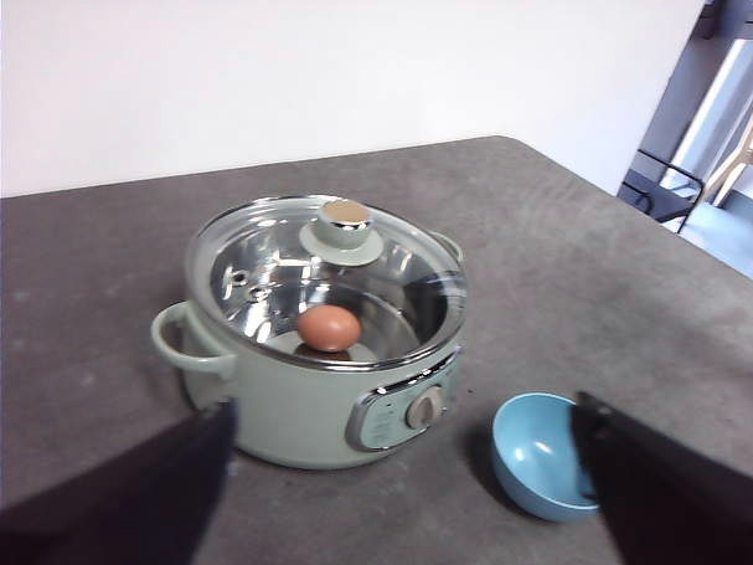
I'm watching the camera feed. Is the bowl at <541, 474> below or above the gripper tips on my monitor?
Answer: below
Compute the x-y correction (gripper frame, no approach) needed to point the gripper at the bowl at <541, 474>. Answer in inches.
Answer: right 4.9 in; down 10.2 in
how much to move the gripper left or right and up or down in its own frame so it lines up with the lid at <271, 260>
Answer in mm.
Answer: left 127 mm; down 80 mm
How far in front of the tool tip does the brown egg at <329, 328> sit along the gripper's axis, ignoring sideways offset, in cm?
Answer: 35.7 cm
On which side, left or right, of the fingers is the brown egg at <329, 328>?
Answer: left
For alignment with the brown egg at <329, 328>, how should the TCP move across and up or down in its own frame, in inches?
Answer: left 2.8 in; down 5.3 in
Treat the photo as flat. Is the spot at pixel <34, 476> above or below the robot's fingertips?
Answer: below
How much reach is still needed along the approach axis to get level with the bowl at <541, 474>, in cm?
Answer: 31.0 cm
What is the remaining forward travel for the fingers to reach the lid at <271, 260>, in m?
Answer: 0.394 m
